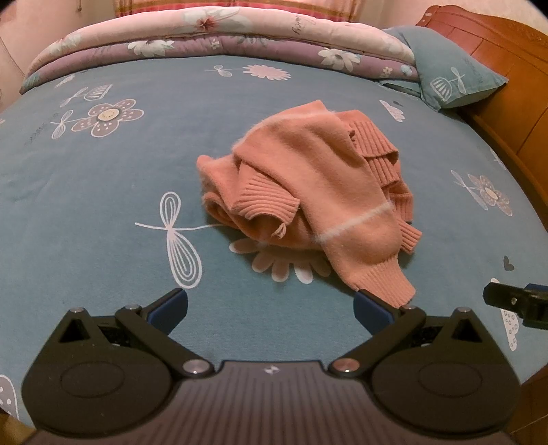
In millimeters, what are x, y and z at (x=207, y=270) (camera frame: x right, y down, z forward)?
(-69, 42, 261)

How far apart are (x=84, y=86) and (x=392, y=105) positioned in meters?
0.994

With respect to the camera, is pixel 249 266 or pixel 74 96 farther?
pixel 74 96

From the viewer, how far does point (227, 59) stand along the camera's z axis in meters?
0.741

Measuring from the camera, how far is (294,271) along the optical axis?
0.276 meters

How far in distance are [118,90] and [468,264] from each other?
2.876 feet

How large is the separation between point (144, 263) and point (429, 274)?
1.169ft

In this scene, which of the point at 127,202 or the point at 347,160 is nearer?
the point at 347,160

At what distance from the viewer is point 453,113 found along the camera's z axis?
0.821 meters

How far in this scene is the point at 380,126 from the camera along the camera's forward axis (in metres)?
0.547

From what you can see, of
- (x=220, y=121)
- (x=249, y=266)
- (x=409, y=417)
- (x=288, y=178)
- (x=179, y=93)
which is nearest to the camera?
(x=409, y=417)

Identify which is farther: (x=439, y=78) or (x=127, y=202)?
(x=439, y=78)

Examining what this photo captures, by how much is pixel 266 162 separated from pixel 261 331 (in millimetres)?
164

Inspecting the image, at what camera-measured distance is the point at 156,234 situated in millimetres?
275

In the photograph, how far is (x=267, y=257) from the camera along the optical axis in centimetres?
28.1

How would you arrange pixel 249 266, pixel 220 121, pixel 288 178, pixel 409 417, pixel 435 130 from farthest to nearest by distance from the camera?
pixel 435 130, pixel 220 121, pixel 249 266, pixel 288 178, pixel 409 417

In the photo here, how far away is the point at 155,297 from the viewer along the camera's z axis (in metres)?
0.231

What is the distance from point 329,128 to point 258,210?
12.0cm

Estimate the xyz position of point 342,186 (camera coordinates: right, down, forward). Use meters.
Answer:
(0.075, -0.048, 0.262)

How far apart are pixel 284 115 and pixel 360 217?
14.0 cm

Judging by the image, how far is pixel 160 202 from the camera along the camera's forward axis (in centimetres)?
30.6

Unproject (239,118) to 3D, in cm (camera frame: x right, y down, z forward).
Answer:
(-6.4, -21.9, 46.3)

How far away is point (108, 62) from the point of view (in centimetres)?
68.3
